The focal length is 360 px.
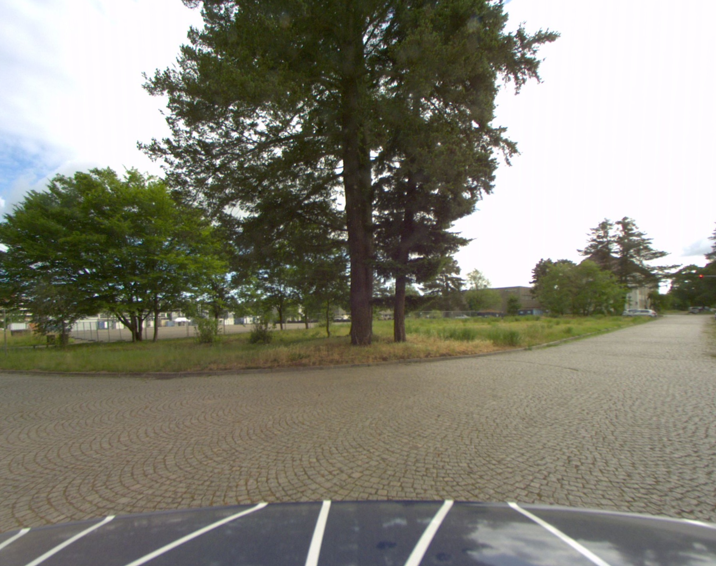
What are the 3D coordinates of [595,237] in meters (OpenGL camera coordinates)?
(48.57, 8.95, -80.84)

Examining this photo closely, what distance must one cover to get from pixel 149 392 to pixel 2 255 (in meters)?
18.0

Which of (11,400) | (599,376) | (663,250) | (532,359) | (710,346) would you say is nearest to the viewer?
(11,400)

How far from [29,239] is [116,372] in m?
15.0

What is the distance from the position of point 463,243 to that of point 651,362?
7.14 meters

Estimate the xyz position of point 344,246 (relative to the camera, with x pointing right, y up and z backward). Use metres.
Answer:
(-0.84, 1.85, -19.01)

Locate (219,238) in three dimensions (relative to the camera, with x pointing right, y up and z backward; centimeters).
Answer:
(-550, 172, -1403)

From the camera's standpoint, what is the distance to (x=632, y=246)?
7745cm

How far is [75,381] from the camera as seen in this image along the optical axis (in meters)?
10.9

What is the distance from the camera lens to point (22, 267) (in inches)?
724

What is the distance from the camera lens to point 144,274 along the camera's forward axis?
23.6 m

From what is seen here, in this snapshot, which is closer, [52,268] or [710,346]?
[710,346]

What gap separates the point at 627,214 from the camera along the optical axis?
81766 millimetres

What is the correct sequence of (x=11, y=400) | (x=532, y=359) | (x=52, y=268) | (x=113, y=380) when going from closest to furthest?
(x=11, y=400)
(x=113, y=380)
(x=532, y=359)
(x=52, y=268)

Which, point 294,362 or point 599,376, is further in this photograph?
point 294,362

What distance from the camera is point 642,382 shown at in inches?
355

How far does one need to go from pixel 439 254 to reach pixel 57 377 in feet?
47.1

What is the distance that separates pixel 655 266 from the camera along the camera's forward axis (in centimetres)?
8083

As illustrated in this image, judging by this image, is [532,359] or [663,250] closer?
[532,359]

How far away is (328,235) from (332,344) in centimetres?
715

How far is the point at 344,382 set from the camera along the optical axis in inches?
383

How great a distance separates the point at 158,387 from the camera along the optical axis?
9.41 metres

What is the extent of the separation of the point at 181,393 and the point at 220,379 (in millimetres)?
2469
